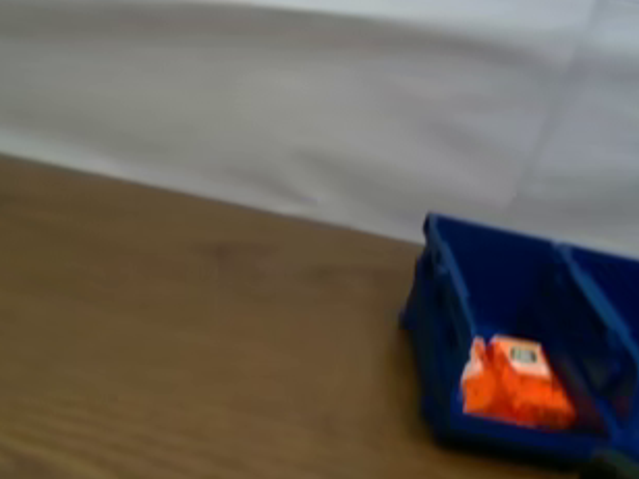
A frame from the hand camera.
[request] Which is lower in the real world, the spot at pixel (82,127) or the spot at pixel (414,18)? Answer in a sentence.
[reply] It's the spot at pixel (82,127).
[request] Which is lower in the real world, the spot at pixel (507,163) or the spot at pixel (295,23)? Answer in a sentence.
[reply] It's the spot at pixel (507,163).
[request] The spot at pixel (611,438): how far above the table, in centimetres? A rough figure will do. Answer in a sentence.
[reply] Its height is 4 centimetres.
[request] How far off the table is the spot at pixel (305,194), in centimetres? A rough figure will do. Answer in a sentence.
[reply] Its height is 3 centimetres.
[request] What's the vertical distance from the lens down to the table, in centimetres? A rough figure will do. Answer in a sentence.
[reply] The camera is at 26 centimetres.
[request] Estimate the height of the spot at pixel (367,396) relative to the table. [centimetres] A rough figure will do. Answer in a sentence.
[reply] It's 0 centimetres up.
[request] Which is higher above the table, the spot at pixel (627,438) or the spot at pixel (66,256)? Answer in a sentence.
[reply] It's the spot at pixel (627,438).
